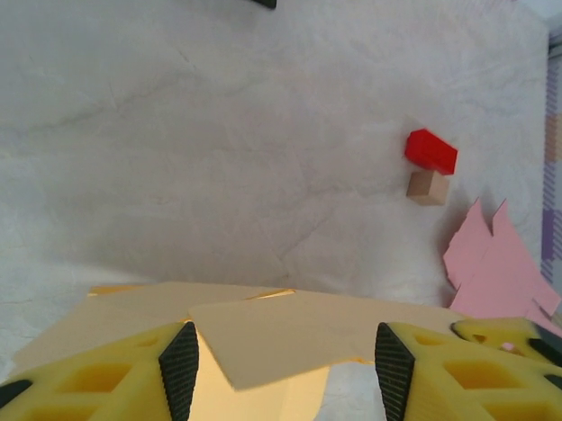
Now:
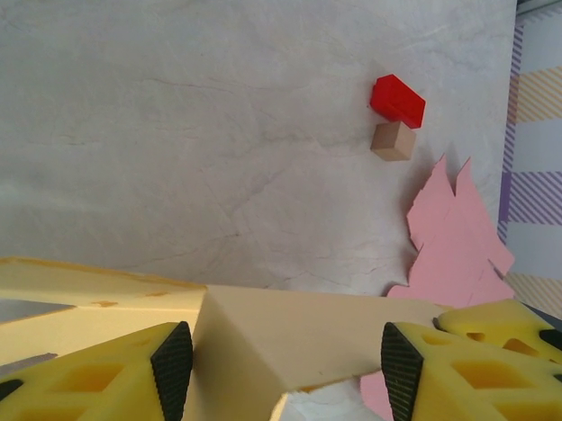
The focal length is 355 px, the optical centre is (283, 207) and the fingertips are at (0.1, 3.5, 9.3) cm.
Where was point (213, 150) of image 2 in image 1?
[267, 203]
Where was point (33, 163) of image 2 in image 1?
[131, 219]
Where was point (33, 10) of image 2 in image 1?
[137, 104]
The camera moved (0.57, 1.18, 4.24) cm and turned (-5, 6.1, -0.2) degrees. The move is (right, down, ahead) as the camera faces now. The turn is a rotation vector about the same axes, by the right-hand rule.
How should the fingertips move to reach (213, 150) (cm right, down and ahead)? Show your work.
Same point in image 1: (267, 203)
Lens distortion: small
Without the rotation = (267, 203) rotated by (5, -6.1, 0.2) degrees = (229, 172)
Parallax in y = 172 - 150 = 22 px
Pixels from centre = 172 - 207 = -35 px
Depth = (focal length * move down - pixels from centre * move ahead) / parallax = (355 * 1.18 - (-35) * 4.24) / 22 = (418.9 - (-148.4)) / 22 = 567.3 / 22 = 25.8 cm
Right of the camera = (x - centre x) * depth / focal length = (213 - 283) * 25.8 / 355 = -5.1 cm
Down from the camera = (y - centre y) * depth / focal length = (150 - 207) * 25.8 / 355 = -4.1 cm
From the fingertips = (right, down, depth) - fingertips = (-5.1, -4.1, 25.8) - (0.1, 3.5, 9.3) = (-5.2, -7.6, 16.5) cm
Would closing now pinch that exact spot? no
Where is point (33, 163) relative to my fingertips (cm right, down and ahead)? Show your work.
Same point in image 1: (131, 219)
Lens distortion: small
Without the rotation = (131, 219) rotated by (5, -6.1, 0.2) degrees = (84, 187)
Parallax in x = 84 - 33 = 51 px
Pixels from centre = 84 - 283 = -199 px
Depth = (focal length * move right - pixels from centre * move ahead) / parallax = (355 * 0.57 - (-199) * 4.24) / 51 = (202.35 - (-843.76)) / 51 = 1046.11 / 51 = 20.5 cm
Right of the camera ~ -14.6 cm
Down from the camera ~ -2.6 cm
From the fingertips = (right, down, depth) - fingertips = (-14.6, -2.6, 20.5) - (0.1, 3.5, 9.3) = (-14.7, -6.1, 11.2) cm
Would closing now pinch that exact spot? no
